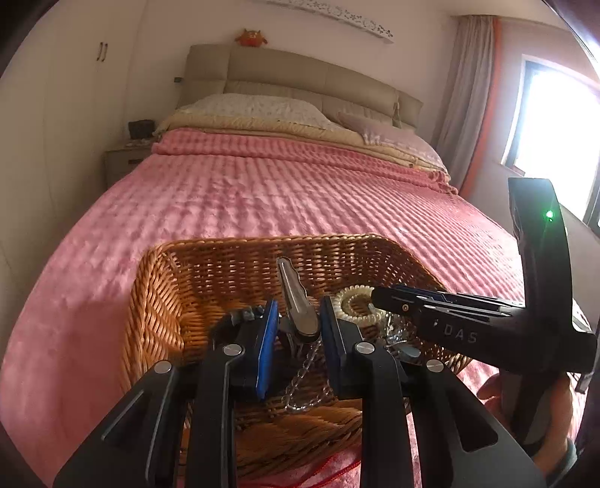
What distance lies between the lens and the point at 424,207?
70.4cm

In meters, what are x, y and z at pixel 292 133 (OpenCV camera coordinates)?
(-0.035, -0.516, 0.953)

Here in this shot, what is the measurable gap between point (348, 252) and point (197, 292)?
0.17 meters

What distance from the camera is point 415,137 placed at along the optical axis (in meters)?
1.29

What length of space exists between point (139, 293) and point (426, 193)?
3.624 ft

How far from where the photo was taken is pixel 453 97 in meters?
1.52

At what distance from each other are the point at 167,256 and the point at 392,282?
251 mm

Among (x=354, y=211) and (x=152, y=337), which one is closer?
(x=152, y=337)

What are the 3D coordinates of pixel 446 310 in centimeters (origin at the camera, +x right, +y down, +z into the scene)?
(8.6, 3.6, 11.3)

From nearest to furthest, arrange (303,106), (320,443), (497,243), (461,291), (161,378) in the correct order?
(161,378) < (320,443) < (461,291) < (497,243) < (303,106)

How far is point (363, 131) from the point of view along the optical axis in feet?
3.53

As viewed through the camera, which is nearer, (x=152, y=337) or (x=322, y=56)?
(x=152, y=337)

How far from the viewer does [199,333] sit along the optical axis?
0.589 ft

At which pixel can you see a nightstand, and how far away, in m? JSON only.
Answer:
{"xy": [124, 161], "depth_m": 1.079}

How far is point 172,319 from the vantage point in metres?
0.17

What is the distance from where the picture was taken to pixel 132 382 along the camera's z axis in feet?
0.27

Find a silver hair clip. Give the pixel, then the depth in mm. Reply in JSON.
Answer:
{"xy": [294, 297], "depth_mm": 125}

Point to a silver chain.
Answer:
[300,373]

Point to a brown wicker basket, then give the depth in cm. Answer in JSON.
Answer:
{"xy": [233, 262], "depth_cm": 21.4}

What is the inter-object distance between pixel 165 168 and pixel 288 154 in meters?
0.46

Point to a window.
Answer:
[555,123]

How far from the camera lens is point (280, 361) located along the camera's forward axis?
0.14 metres

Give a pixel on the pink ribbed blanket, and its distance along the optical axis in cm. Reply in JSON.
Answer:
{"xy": [263, 195], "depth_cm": 47.3}
